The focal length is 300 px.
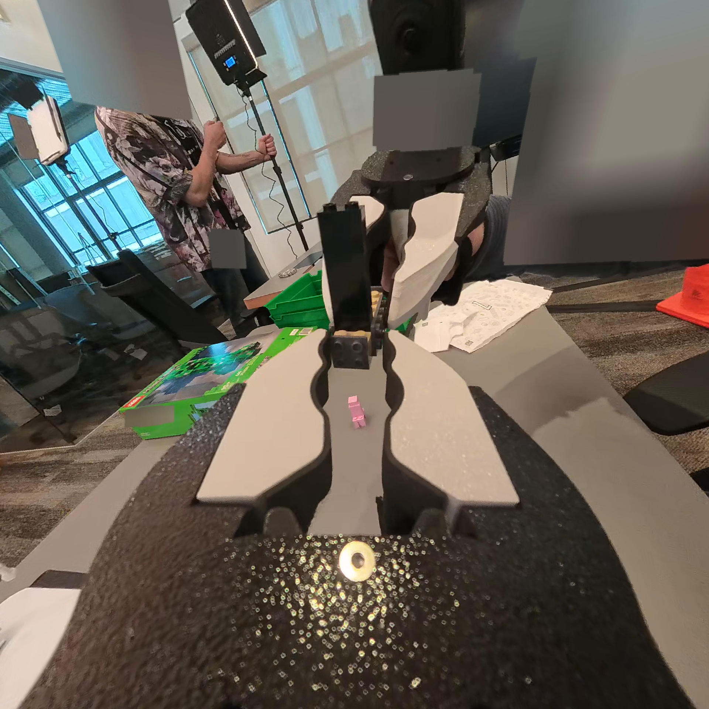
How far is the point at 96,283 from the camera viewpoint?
3.344 m

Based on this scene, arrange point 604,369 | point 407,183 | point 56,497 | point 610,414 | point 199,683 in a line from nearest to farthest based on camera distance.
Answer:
point 199,683, point 407,183, point 610,414, point 604,369, point 56,497

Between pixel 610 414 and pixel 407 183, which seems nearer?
pixel 407 183

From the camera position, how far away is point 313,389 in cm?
9.3

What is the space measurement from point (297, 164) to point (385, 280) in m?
4.404

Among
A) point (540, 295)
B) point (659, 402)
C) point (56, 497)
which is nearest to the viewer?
point (659, 402)

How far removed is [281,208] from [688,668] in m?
4.657

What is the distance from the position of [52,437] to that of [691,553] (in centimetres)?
343.4

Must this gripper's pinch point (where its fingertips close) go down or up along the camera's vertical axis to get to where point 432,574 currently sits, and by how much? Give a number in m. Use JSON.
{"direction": "down", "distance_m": 0.044}

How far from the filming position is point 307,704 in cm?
3.7

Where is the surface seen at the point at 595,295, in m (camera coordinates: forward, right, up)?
(1.750, 1.419, 0.349)

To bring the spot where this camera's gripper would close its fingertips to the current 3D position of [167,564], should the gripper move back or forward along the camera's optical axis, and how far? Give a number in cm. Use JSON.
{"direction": "back", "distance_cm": 9.2}

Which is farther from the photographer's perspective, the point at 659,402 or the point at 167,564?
the point at 659,402

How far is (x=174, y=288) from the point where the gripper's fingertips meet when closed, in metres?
4.443

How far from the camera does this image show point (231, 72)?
1.434 meters

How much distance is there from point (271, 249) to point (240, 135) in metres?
1.377

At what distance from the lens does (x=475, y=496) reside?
0.208 feet

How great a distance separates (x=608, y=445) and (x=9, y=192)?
641.8 cm

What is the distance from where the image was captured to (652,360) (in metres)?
1.215

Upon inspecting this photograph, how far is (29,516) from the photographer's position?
159.9 cm

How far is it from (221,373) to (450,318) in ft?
1.395

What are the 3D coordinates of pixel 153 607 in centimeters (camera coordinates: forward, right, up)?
(4.4, -3.0, -3.8)

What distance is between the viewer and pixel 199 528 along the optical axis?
0.057m

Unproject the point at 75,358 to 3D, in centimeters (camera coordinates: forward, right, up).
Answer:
(253.4, -237.3, -3.3)

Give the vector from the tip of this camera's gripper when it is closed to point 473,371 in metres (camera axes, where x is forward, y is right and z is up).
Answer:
(0.303, 0.179, -0.035)

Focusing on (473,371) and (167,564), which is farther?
(473,371)

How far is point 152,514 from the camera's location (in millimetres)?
60
